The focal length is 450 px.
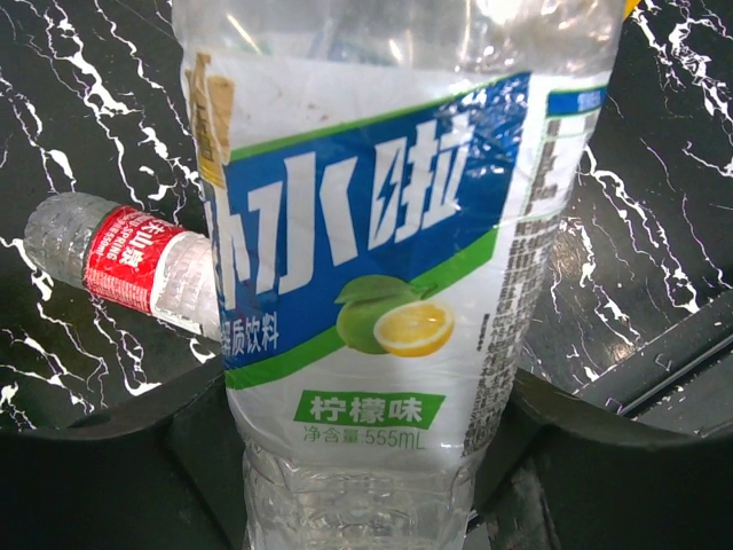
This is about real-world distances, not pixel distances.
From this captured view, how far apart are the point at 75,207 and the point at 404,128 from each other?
30.6 cm

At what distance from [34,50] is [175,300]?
9.53 inches

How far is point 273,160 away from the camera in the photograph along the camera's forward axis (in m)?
0.060

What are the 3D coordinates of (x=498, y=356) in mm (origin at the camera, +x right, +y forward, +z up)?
(22, 76, -13)

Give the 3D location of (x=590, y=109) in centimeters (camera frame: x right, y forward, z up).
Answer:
(3.0, 5.9, 2.3)

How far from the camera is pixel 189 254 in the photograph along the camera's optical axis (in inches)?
11.54

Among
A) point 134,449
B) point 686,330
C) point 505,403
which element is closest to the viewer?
point 134,449

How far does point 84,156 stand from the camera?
1.124 feet

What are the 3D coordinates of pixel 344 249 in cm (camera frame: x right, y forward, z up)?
(-0.3, 6.4, 0.4)

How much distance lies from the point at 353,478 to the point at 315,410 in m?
0.020

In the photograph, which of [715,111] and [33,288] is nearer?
[33,288]

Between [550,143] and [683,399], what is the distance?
1.322ft

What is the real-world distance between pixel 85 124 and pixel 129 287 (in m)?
0.156

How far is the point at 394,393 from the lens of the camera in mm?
77

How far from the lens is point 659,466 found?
0.155 feet

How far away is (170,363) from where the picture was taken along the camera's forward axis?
337 millimetres

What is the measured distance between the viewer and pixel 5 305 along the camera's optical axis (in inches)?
13.03

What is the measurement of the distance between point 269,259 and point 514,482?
62 millimetres

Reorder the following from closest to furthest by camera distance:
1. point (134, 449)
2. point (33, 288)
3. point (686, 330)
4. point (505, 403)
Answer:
point (134, 449)
point (505, 403)
point (33, 288)
point (686, 330)

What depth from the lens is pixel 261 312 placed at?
0.071 m

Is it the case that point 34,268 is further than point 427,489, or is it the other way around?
point 34,268

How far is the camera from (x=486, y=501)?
0.326 ft

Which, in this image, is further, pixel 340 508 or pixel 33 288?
pixel 33 288
